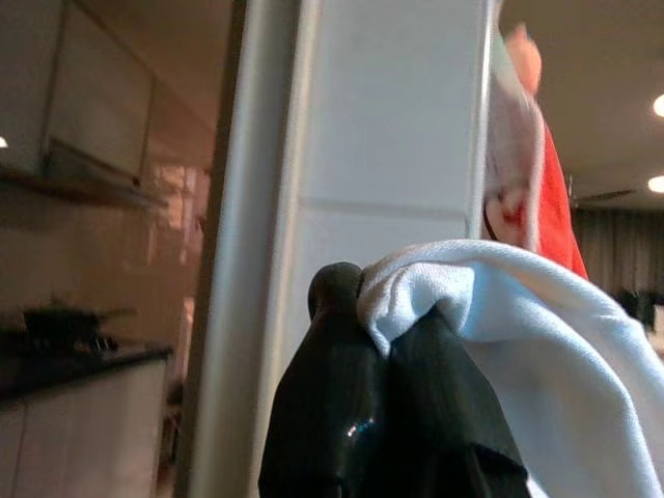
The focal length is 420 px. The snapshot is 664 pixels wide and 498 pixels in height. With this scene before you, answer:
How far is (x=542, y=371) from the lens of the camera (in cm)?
8.6

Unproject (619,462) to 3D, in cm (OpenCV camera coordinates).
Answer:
(5.6, 4.2, 8.3)

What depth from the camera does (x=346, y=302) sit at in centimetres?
7.2

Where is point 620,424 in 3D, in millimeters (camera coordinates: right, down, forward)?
(55, 34, 81)

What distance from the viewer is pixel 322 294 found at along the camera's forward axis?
2.99 inches

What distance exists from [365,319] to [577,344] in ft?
0.15

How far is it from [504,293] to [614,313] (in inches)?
1.00

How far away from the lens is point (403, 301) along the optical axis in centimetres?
6.8

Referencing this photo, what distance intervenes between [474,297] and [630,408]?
3.6 centimetres

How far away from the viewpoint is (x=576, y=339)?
82 millimetres

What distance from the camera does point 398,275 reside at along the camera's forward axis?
0.232 feet

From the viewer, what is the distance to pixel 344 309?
0.07 m

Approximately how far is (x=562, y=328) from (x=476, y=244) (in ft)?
0.08

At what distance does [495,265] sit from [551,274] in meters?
0.01

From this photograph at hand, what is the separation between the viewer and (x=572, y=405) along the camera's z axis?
8.5 centimetres

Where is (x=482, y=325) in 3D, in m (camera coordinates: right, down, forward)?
(0.029, 0.015, 0.084)

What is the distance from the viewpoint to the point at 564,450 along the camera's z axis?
0.290ft

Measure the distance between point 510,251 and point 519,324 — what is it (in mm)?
14
